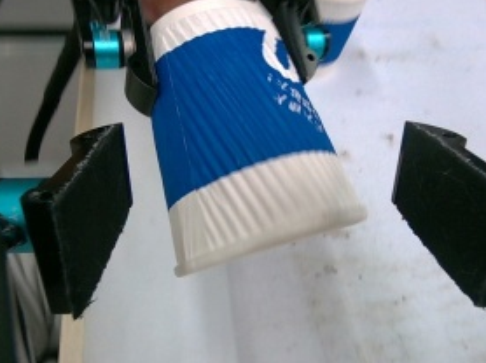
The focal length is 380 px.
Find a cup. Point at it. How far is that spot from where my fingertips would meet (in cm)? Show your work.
Where the fingertips would meet: pixel (262, 189), depth: about 11.2 cm
Cup: pixel (259, 191), depth: about 11.6 cm
Ahead = object depth - fingertip depth = 11.6 - 11.2 = 0.4 cm
Right of the fingertips: about -0.1 cm
Down from the fingertips: about 0.1 cm
Distance = sqrt(ahead^2 + right^2 + down^2) = sqrt(0.4^2 + (-0.1)^2 + 0.1^2) = 0.4 cm
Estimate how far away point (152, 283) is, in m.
0.248
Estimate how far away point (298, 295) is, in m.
0.249
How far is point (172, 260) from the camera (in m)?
0.259
